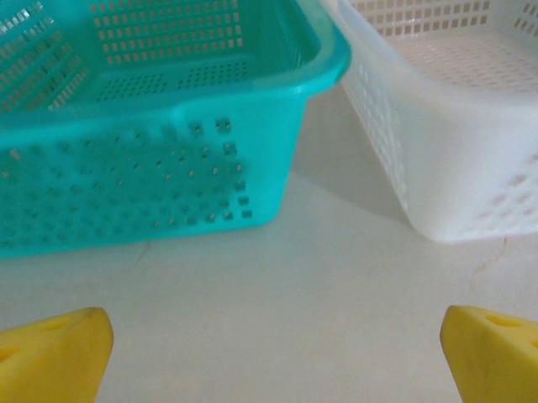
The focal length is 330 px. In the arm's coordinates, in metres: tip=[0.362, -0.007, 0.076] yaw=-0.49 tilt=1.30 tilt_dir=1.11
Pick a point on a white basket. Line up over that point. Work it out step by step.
White basket: pixel (473, 104)
Going straight down, the gripper lands at: (287, 398)
Offset right in the image: about 0.055 m
Offset up in the image: about 0.034 m
Image right, in the arm's axes = (cos(yaw), sin(yaw)) = (cos(-0.49), sin(-0.49)) = (0.882, -0.471)
Image up, in the arm's axes = (-sin(yaw), cos(yaw)) = (0.471, 0.882)
Move = offset right * image right + offset up * image up = 0.055 * (0.882, -0.471) + 0.034 * (0.471, 0.882) = (0.065, 0.004) m
Goal = tip + move = (0.362, -0.007) + (0.065, 0.004) = (0.427, -0.003) m
Distance to move = sqrt(0.065^2 + 0.004^2) = 0.065 m
Lined up before the move (within 0.02 m)? 0.065 >= 0.02, so no
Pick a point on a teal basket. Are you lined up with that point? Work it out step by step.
Teal basket: pixel (152, 113)
Going straight down, the gripper lands at: (287, 398)
Offset right in the image: about -0.034 m
Offset up in the image: about 0.047 m
Image right, in the arm's axes = (cos(yaw), sin(yaw)) = (cos(-0.49), sin(-0.49)) = (0.882, -0.471)
Image up, in the arm's axes = (-sin(yaw), cos(yaw)) = (0.471, 0.882)
Move = offset right * image right + offset up * image up = -0.034 * (0.882, -0.471) + 0.047 * (0.471, 0.882) = (-0.008, 0.057) m
Goal = tip + move = (0.362, -0.007) + (-0.008, 0.057) = (0.354, 0.050) m
Distance to move = sqrt((-0.008)^2 + 0.057^2) = 0.058 m
Lined up (within 0.02 m)? 0.058 >= 0.02, so no
